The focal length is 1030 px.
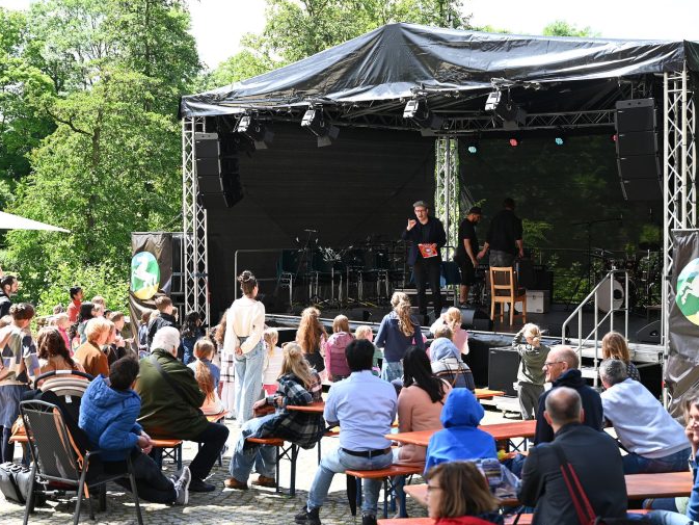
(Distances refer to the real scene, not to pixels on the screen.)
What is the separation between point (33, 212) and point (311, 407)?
19192mm

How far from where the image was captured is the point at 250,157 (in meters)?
15.1

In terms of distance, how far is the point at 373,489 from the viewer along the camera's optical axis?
6.04 meters

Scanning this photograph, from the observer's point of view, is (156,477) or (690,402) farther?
(156,477)

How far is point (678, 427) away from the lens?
18.6 feet

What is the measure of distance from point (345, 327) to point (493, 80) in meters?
3.42

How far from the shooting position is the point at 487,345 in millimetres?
11676

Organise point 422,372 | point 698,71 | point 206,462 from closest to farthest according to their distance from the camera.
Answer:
point 422,372 → point 206,462 → point 698,71

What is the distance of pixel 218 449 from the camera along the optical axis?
7143 mm

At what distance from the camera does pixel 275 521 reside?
252 inches

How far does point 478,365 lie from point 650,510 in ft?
22.6

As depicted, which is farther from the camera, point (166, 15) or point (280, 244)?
point (166, 15)

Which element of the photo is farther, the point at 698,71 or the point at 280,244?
the point at 280,244

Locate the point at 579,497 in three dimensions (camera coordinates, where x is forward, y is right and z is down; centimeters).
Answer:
(412, 92, 94)

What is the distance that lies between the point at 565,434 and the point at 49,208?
21.2m

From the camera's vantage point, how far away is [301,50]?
28.3 meters

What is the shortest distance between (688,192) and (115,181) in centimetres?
1638

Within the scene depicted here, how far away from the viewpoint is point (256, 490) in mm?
7210

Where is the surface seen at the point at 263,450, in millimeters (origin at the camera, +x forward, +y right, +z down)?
(7234, -608, 1325)

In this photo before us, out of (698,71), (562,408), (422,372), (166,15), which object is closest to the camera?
(562,408)

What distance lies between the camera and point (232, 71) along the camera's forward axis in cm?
3650

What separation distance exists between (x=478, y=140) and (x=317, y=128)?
5.79 metres

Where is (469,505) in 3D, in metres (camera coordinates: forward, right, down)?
(3.47, 0.41, 0.82)
